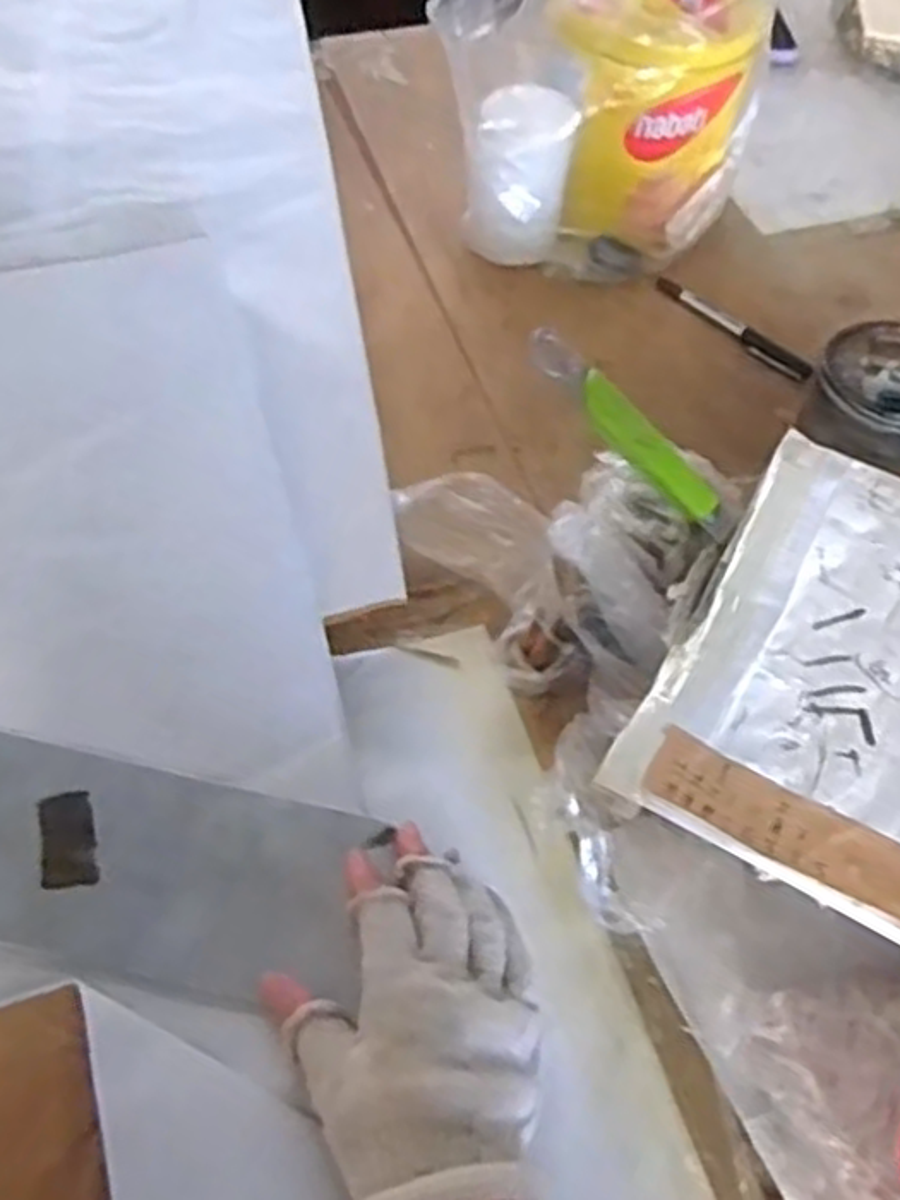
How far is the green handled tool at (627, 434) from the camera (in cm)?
57.5
